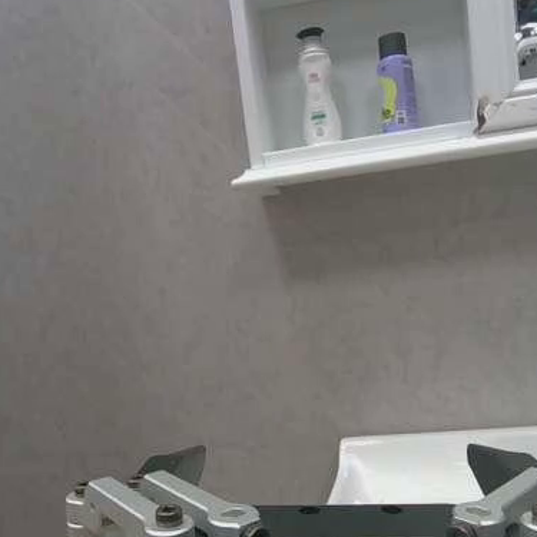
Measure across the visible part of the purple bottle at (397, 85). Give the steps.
Physical span ≈ 11.7 cm
Edge pixels: (393, 33), (401, 129)
Span in the image = √((401 − 393)² + (129 − 33)²) = 96 px
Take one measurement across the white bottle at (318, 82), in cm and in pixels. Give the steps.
Physical span ≈ 14.4 cm
Edge pixels: (314, 27), (323, 141)
Span in the image = √((323 − 314)² + (141 − 27)²) = 114 px
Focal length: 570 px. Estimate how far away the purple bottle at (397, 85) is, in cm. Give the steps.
Distance = focal length × physical span / span in the image = 570 × 11.7 / 96 = 69.5 cm
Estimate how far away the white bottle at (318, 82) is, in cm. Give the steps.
Distance = focal length × physical span / span in the image = 570 × 14.4 / 114 = 72.0 cm
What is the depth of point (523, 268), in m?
0.752
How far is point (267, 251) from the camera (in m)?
0.819
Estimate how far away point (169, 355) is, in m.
0.876
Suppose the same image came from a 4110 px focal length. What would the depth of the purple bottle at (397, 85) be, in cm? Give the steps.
Distance = focal length × physical span / span in the image = 4110 × 11.7 / 96 = 500.9 cm
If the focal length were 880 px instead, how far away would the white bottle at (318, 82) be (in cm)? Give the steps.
Distance = focal length × physical span / span in the image = 880 × 14.4 / 114 = 111.2 cm
